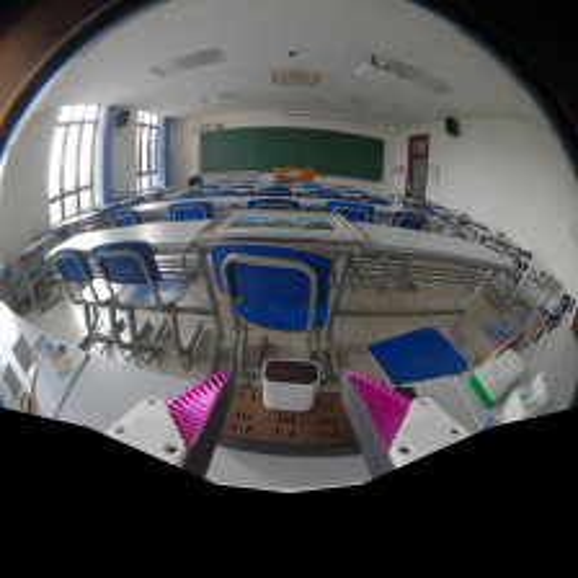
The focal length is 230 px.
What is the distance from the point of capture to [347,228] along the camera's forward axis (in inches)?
36.16

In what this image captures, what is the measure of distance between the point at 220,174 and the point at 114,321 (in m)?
5.994

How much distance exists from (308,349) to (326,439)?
68.6cm

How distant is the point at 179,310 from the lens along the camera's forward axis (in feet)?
4.247

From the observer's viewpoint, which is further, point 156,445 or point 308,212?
point 308,212

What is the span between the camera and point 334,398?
21.9 centimetres

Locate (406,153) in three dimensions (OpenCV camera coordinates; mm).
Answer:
(3558, -4093, 5253)

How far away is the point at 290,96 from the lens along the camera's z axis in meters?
3.899

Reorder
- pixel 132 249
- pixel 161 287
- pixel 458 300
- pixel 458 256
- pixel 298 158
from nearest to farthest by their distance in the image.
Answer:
1. pixel 132 249
2. pixel 458 256
3. pixel 161 287
4. pixel 458 300
5. pixel 298 158

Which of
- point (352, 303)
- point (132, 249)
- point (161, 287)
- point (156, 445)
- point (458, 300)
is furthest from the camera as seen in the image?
point (458, 300)

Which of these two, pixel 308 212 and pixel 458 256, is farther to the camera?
pixel 308 212

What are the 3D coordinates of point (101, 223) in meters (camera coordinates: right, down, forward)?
(-3.274, -1.134, 2.750)

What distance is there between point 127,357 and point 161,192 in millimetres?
4131

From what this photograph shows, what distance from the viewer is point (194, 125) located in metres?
4.914

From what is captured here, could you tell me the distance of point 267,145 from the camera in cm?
548.1

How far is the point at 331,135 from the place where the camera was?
17.744 ft

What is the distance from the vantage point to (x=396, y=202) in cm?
514.7

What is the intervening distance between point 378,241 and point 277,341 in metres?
0.884

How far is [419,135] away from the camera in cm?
434.2

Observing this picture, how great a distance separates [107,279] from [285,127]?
6.405m

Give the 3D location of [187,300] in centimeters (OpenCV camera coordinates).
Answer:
(-82.8, 10.1, 169.9)

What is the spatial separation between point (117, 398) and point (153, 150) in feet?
22.806

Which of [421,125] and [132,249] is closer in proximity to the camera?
[132,249]
